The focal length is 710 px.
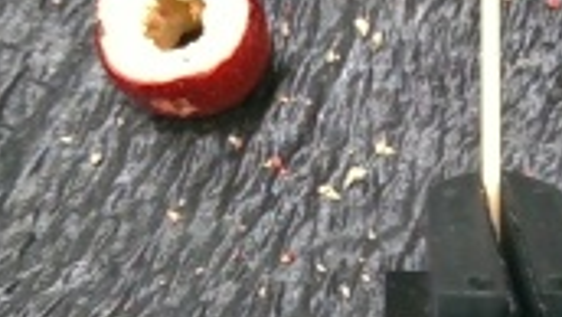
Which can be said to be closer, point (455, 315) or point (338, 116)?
point (455, 315)

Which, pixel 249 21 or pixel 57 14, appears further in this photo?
pixel 57 14

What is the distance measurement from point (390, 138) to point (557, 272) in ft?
0.20

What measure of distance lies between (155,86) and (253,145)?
0.02m

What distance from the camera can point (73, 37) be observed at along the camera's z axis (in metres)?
0.15

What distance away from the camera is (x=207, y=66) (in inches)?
4.89

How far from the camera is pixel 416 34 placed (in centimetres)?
13.7

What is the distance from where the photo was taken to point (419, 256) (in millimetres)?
123

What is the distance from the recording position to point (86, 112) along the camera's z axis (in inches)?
5.61

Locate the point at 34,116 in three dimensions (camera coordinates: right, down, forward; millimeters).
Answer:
(-45, -8, 143)

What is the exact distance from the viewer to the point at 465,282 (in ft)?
0.25

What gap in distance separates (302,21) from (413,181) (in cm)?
3.9

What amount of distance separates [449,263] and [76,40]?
3.74 inches

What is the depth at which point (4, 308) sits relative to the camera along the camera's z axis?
0.13 metres

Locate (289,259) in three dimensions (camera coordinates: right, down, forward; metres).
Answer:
(0.002, 0.018, 0.128)

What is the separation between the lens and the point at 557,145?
0.12m

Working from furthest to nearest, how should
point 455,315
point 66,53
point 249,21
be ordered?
point 66,53 → point 249,21 → point 455,315

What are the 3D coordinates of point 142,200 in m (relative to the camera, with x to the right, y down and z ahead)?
(-0.024, 0.008, 0.136)

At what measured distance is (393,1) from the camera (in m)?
0.14

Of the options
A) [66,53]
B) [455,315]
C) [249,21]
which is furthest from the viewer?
[66,53]
